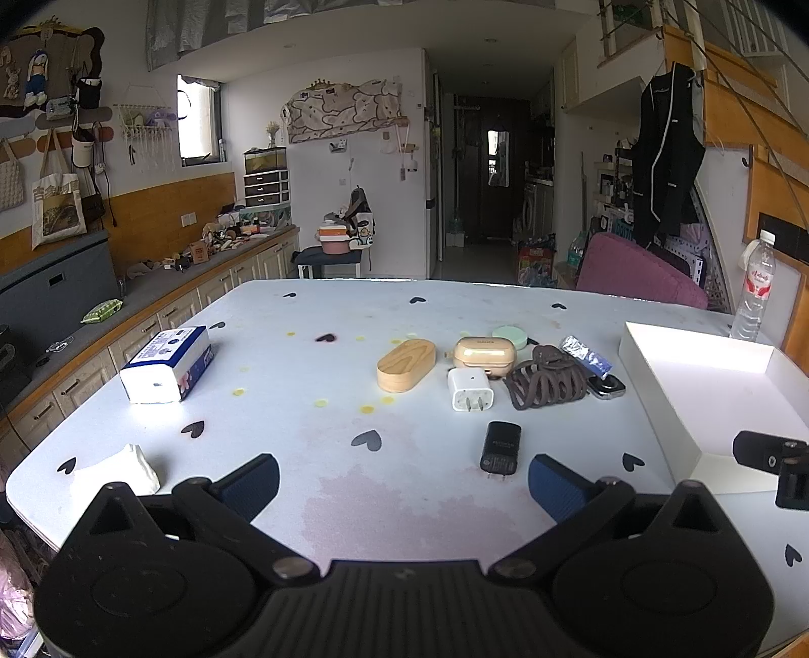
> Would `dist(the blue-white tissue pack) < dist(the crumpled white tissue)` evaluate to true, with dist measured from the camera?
no
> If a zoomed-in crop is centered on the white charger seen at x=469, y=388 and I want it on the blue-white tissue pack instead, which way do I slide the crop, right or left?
left
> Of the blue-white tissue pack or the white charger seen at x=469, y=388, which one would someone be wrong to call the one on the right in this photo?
the blue-white tissue pack
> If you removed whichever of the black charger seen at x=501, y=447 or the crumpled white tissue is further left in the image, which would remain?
the black charger
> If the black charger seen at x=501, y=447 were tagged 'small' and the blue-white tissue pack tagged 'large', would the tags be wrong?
no
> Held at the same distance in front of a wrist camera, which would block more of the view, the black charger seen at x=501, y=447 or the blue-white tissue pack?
the blue-white tissue pack
